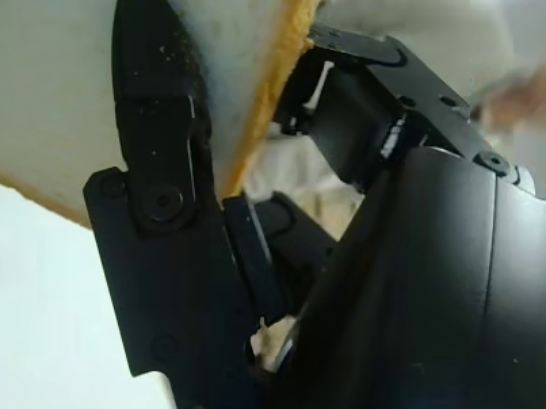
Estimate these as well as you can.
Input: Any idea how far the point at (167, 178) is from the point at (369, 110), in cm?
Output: 5.0 cm
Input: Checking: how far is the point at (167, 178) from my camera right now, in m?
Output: 0.080 m
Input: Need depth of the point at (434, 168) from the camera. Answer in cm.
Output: 7.5 cm
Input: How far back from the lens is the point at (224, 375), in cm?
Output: 6.8 cm
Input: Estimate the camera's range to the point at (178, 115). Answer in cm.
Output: 8.5 cm
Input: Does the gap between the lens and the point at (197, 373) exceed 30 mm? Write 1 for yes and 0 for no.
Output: 1
